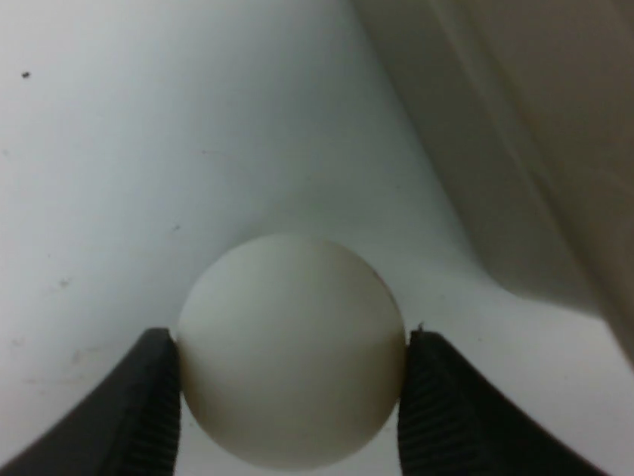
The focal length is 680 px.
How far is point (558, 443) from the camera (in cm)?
8.2
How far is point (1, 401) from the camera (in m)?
0.129
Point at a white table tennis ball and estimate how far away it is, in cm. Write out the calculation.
Pixel: (289, 327)
Opposite edges: (180, 352), (404, 352)
Span in the image = 404 - 180 = 224 px
Real span ≈ 3.6 cm
Depth = focal length · real span / span in the image = 680 · 3.6 / 224 = 10.9 cm
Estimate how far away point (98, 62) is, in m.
0.151
